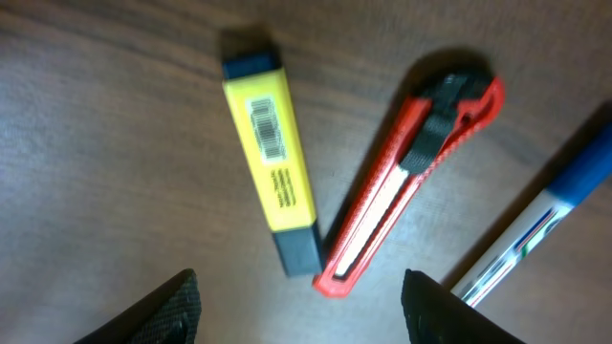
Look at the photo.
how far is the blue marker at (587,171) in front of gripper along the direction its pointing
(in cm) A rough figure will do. 6 centimetres
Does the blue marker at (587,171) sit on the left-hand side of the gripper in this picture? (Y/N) N
